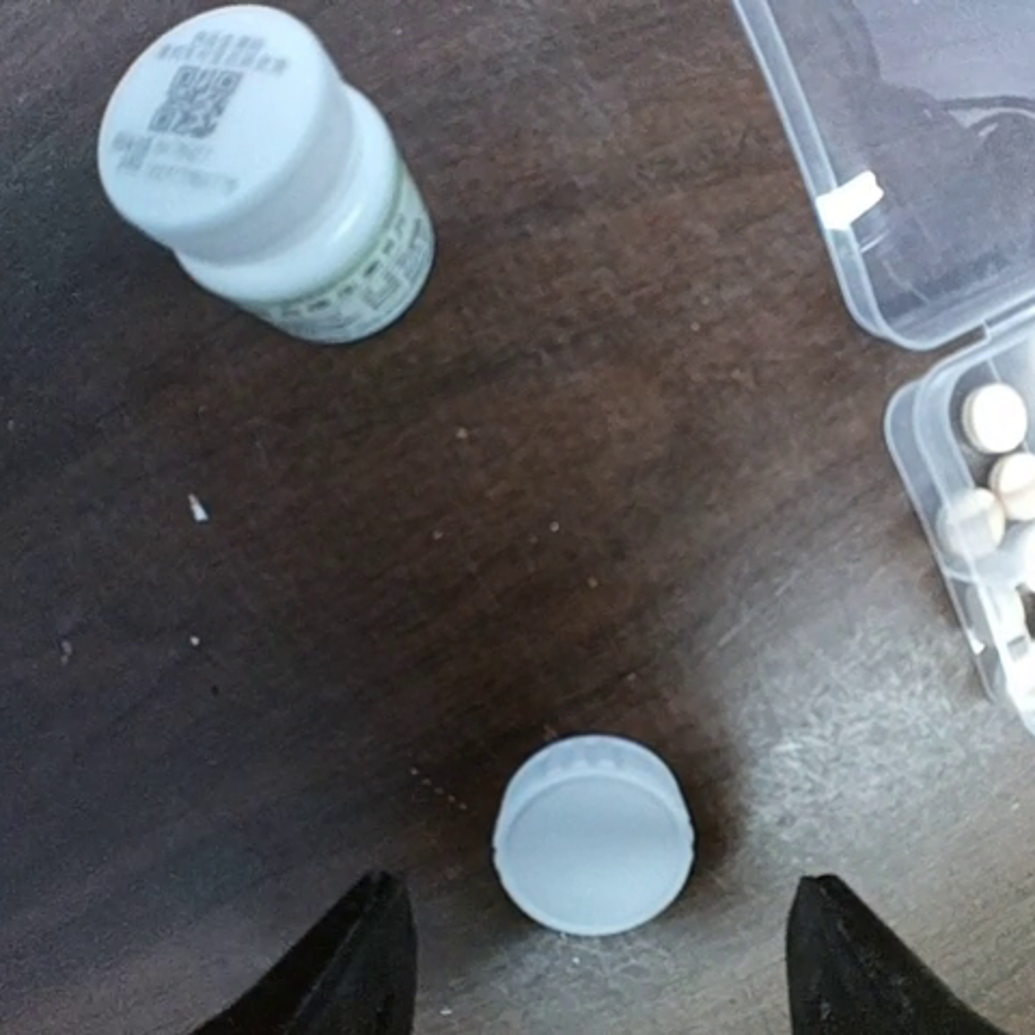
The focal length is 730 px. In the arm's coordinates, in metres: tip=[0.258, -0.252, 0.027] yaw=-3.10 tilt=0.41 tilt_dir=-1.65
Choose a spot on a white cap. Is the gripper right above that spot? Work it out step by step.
White cap: at (591, 831)
Where the gripper would land: (600, 895)
Offset right in the image ≈ -0.002 m
Offset up in the image ≈ 0.011 m
Image right, in the arm's axes = (cos(yaw), sin(yaw)) = (cos(-3.10), sin(-3.10)) = (-0.999, -0.042)
Image up, in the arm's axes = (-sin(yaw), cos(yaw)) = (0.042, -0.999)
Move = offset right × image right + offset up × image up = -0.002 × (-0.999, -0.042) + 0.011 × (0.042, -0.999) = (0.002, -0.011) m
Goal = tip + move = (0.258, -0.252) + (0.002, -0.011) = (0.260, -0.263) m
Length of the move = √(0.002² + (-0.011)²) = 0.011 m
Lined up (within 0.02 m)? 0.011 < 0.02, so yes
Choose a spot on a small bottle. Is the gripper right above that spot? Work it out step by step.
Small bottle: at (242, 156)
Where the gripper would land: (600, 895)
Offset right in the image ≈ -0.035 m
Offset up in the image ≈ 0.089 m
Image right, in the arm's axes = (cos(yaw), sin(yaw)) = (cos(-3.10), sin(-3.10)) = (-0.999, -0.042)
Image up, in the arm's axes = (-sin(yaw), cos(yaw)) = (0.042, -0.999)
Move = offset right × image right + offset up × image up = -0.035 × (-0.999, -0.042) + 0.089 × (0.042, -0.999) = (0.039, -0.087) m
Goal = tip + move = (0.258, -0.252) + (0.039, -0.087) = (0.297, -0.339) m
Length of the move = √(0.039² + (-0.087)²) = 0.095 m
Lined up (within 0.02 m)? 0.095 ≥ 0.02, so no
